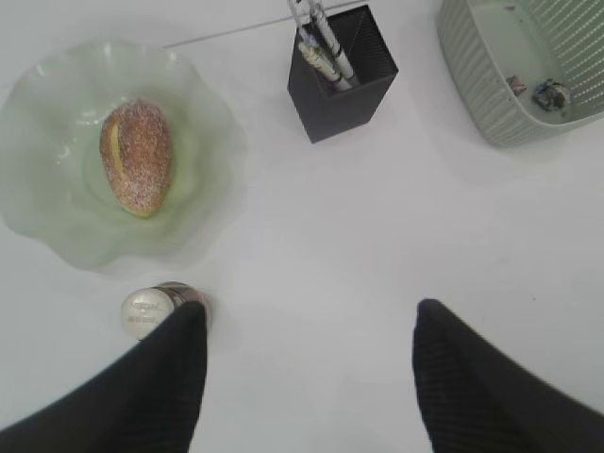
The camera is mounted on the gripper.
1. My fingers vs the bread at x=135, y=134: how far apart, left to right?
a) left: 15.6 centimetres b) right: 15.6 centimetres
a
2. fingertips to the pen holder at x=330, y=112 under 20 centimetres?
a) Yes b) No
b
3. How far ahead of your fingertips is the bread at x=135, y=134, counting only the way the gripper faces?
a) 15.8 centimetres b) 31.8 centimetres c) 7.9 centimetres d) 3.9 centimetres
b
